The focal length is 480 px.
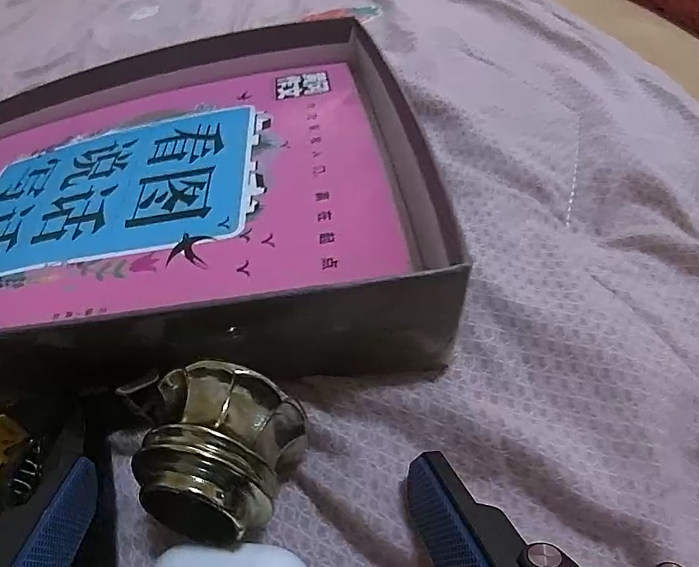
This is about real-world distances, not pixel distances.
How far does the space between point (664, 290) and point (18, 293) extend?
25.9 cm

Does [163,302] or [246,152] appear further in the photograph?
[246,152]

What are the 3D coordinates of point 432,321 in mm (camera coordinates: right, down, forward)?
(22, 10, 129)

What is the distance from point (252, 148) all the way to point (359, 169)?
0.056 m

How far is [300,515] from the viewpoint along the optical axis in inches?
4.66

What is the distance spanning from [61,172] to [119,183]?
5.1cm

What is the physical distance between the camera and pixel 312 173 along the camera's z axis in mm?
201

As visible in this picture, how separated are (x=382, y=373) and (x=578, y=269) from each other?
0.082 m

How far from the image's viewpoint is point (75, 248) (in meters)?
0.181

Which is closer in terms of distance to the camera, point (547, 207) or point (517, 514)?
point (517, 514)

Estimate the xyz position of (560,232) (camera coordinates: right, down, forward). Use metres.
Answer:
(0.087, -0.022, 0.186)

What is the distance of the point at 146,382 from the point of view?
13.0cm

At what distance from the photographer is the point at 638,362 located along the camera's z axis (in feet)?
0.427

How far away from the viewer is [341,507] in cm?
11.7

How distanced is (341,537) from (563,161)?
197 millimetres

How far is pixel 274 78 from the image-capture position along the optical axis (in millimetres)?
276

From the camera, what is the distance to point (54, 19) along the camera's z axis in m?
0.500

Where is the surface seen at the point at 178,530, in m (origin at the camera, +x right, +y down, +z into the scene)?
(-0.040, 0.061, 0.103)

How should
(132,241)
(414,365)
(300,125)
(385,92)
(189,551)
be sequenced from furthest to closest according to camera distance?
(300,125)
(385,92)
(132,241)
(414,365)
(189,551)

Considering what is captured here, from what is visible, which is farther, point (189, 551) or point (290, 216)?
point (290, 216)

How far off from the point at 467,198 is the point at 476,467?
0.347 feet

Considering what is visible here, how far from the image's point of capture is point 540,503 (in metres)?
0.113

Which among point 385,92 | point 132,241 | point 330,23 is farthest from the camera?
point 330,23
